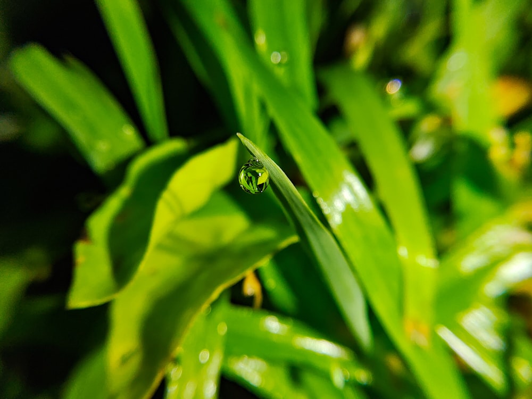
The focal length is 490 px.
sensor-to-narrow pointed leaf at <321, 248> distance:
4.6 cm
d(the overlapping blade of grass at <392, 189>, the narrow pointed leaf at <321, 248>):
1.6 cm
